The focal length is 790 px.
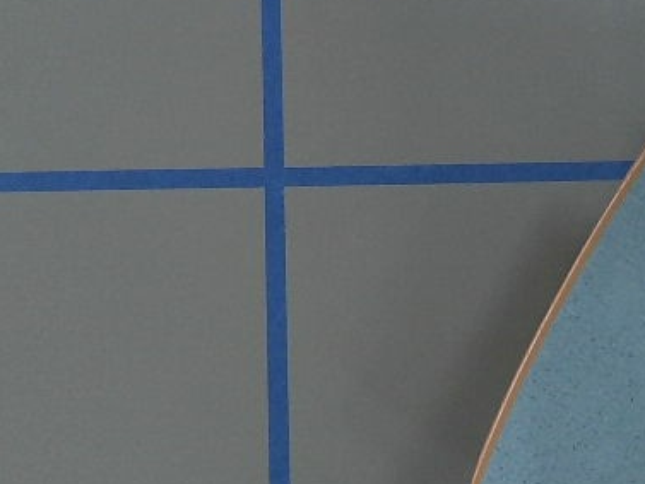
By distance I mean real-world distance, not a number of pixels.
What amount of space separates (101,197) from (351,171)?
0.13m

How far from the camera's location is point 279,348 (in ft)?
1.32

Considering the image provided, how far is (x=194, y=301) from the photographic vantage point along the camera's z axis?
405 millimetres

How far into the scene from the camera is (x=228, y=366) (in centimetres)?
40.2

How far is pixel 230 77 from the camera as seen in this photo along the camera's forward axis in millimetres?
416

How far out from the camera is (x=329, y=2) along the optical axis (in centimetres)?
41.9

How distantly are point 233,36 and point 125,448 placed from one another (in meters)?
0.22

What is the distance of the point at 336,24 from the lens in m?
0.42

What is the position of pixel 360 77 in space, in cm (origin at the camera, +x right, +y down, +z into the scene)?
(2.0, -8.6, 41.5)

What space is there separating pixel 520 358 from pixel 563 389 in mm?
58

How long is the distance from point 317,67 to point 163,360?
0.554 ft

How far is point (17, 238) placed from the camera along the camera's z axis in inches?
16.10

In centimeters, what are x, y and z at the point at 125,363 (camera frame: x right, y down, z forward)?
(-9.8, 6.1, 40.3)

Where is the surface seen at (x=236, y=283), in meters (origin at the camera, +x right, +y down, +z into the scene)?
(-0.043, 0.021, 0.406)

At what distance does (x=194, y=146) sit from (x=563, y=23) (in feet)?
0.67

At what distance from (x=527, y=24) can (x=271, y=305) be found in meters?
0.20

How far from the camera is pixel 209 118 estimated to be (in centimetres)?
41.4

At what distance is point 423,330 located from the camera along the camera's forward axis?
0.40 meters
